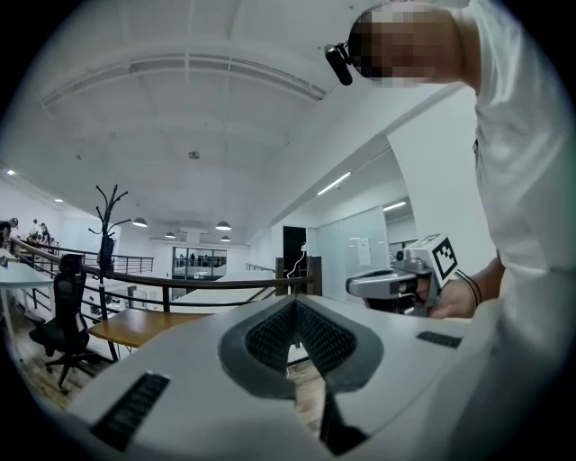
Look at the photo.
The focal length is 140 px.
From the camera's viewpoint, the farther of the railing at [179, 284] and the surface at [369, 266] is the surface at [369, 266].
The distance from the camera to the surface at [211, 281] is 1.19 metres.
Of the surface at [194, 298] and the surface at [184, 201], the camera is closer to the surface at [194, 298].
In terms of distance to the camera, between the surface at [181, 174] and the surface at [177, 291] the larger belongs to the surface at [177, 291].
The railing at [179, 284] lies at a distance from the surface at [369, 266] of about 3.50 metres.
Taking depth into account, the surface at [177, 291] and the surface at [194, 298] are 6.18 metres apart.
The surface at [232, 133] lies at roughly 2.32 metres from the camera.
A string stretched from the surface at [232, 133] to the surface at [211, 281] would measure 2.77 metres.
